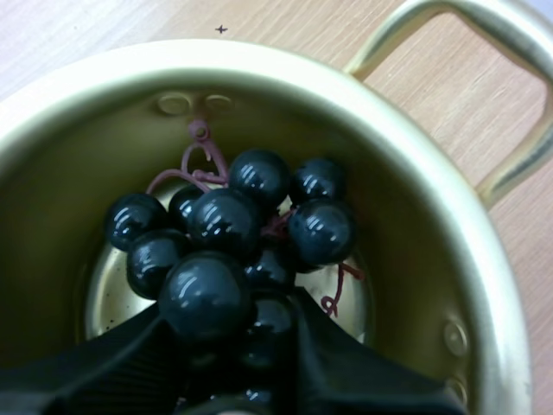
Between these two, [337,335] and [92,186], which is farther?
[92,186]

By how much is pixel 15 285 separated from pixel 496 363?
145mm

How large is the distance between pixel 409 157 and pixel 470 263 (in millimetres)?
29

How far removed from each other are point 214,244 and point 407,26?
73 mm

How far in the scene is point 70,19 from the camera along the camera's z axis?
167 mm

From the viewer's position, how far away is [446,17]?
16.8 centimetres

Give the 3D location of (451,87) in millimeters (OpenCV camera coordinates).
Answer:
(85, -60, 163)

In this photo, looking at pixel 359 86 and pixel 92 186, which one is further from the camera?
pixel 92 186

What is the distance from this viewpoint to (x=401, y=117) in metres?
0.084

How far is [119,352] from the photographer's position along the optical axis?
0.223 feet

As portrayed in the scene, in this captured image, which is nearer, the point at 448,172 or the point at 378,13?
the point at 448,172

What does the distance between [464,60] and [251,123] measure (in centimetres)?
12.5

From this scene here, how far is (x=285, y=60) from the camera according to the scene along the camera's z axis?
0.286 feet

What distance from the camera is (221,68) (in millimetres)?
89

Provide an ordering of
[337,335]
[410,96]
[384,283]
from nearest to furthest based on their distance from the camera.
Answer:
[337,335] < [384,283] < [410,96]

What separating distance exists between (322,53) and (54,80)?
120 millimetres

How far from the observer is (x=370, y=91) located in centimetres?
8.5

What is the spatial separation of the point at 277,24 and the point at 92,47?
9.4cm

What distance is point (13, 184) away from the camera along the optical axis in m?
0.094

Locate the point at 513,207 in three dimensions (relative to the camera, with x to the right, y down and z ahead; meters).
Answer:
(0.110, -0.001, 0.155)

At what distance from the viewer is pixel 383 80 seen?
164 millimetres

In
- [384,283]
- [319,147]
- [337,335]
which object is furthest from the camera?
[384,283]

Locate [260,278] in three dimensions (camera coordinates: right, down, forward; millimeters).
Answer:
(-5, 20, 98)
